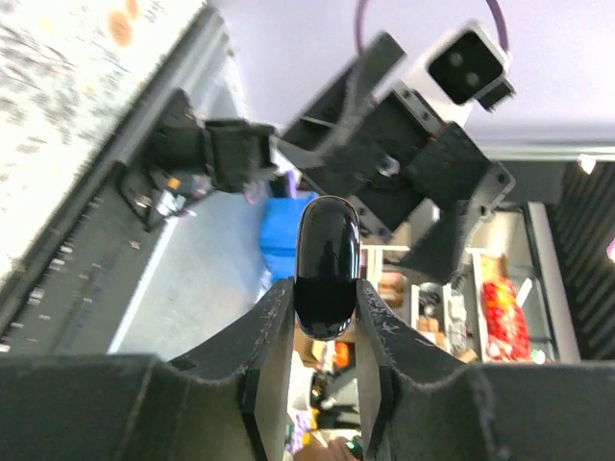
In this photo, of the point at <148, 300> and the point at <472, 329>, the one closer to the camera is the point at <148, 300>.
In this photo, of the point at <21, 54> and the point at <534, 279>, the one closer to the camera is the point at <21, 54>.
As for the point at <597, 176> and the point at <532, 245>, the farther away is the point at <532, 245>.
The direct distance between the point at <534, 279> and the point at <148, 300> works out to 15 feet.
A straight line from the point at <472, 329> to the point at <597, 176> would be 6 feet long.
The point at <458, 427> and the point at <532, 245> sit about 17 feet from each other.
